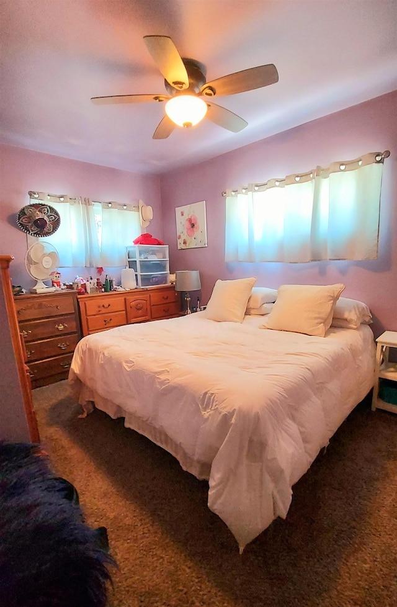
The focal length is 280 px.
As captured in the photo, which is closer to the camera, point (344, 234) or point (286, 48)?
point (286, 48)

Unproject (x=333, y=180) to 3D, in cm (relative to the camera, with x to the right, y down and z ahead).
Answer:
(122, -110, 252)

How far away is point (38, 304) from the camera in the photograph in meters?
2.82

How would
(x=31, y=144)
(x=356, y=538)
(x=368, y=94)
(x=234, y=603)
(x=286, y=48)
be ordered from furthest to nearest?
1. (x=31, y=144)
2. (x=368, y=94)
3. (x=286, y=48)
4. (x=356, y=538)
5. (x=234, y=603)

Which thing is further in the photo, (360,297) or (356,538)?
(360,297)

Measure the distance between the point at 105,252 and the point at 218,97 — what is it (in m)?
2.22

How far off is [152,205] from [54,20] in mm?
2773

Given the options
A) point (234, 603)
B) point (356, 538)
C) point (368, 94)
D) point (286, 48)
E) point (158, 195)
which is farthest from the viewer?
point (158, 195)

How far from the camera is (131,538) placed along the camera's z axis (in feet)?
4.16

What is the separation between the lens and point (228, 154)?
11.1 feet

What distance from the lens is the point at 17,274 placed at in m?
3.05

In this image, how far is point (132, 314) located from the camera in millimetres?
3588

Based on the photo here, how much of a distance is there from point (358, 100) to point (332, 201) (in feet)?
2.65

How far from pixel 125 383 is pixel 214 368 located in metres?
0.61

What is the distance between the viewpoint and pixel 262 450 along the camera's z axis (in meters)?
1.11

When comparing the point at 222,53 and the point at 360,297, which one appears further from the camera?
the point at 360,297

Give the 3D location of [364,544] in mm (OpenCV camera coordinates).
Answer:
(708, 1028, 1194)

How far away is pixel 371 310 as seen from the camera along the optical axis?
2498mm

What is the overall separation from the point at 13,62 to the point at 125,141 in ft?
4.25

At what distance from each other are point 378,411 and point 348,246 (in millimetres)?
1393

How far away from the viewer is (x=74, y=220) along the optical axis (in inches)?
133

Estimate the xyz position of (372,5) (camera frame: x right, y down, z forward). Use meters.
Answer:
(0.90, -1.53, 1.44)

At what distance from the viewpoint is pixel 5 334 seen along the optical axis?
1.19m
